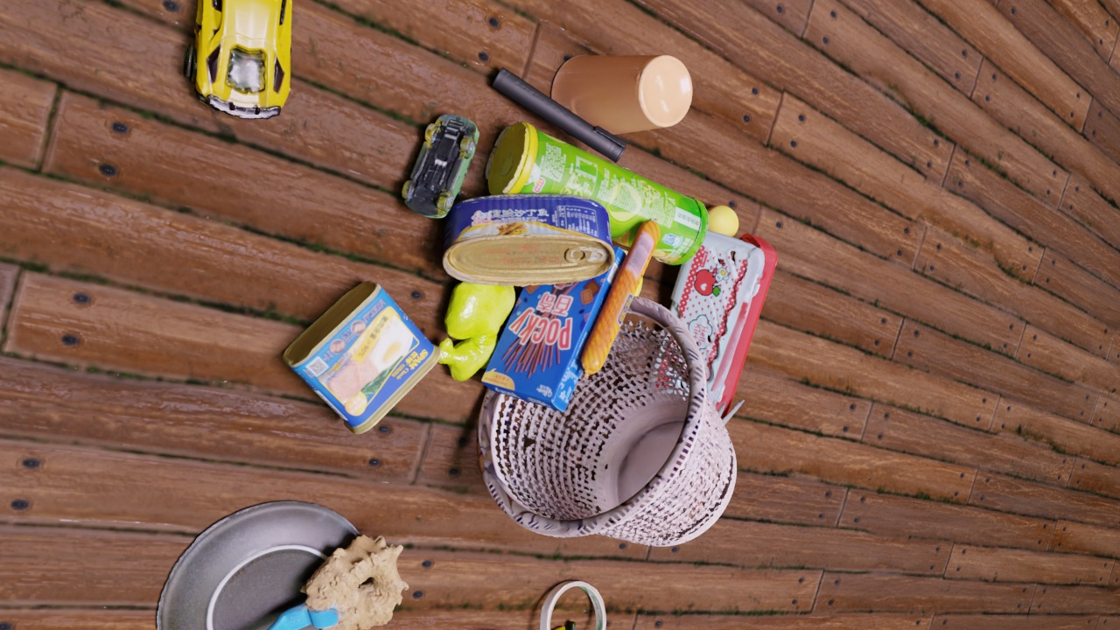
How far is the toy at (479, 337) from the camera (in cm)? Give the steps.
Edges: (487, 285), (458, 381)
Real span parallel to the image plane: about 9.2 cm
Span in the image = sqrt((487 - 458)^2 + (381 - 285)^2) = 100 px
Focal length: about 800 px
Depth = focal length * real span / span in the image = 800 * 9.2 / 100 = 73.6 cm
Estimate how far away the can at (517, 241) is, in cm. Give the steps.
Edges: (444, 241), (611, 241)
Real span parallel to the image plane: about 14.6 cm
Span in the image = 611 - 444 = 167 px
Depth = focal length * real span / span in the image = 800 * 14.6 / 167 = 69.9 cm
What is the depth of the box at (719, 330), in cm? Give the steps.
Edges: (770, 245), (718, 411)
Real span parallel to the image plane: about 18.6 cm
Span in the image = sqrt((770 - 718)^2 + (411 - 245)^2) = 174 px
Depth = focal length * real span / span in the image = 800 * 18.6 / 174 = 85.5 cm
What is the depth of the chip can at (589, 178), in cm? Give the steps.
Edges: (491, 151), (704, 237)
Real span parallel to the image plane: about 21.6 cm
Span in the image = sqrt((704 - 491)^2 + (237 - 151)^2) = 230 px
Depth = focal length * real span / span in the image = 800 * 21.6 / 230 = 75.1 cm
